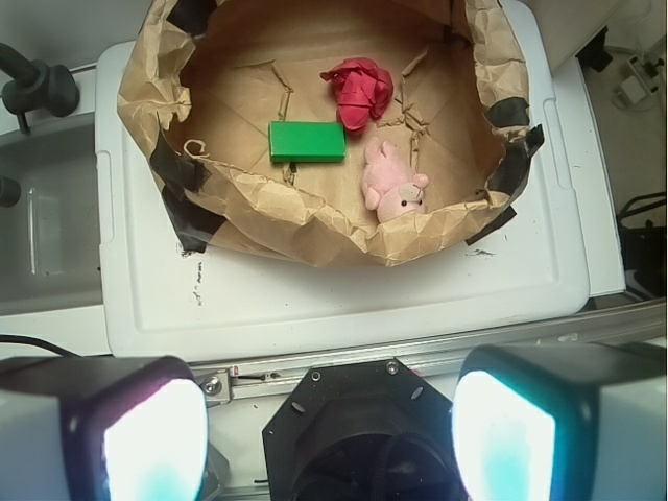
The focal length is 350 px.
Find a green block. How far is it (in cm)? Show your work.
Location: (295, 141)
Endpoints: (269, 141), (344, 141)
Apparent span = 344 - 269 = 75 px
Actual span ≈ 6.4 cm
Depth = focal length × actual span / apparent span = 350 × 6.4 / 75 = 29.9 cm
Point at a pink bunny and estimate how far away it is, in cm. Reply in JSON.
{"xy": [390, 187], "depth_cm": 27.3}
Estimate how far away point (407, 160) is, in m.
0.298
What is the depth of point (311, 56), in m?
0.313
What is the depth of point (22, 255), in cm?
31.7
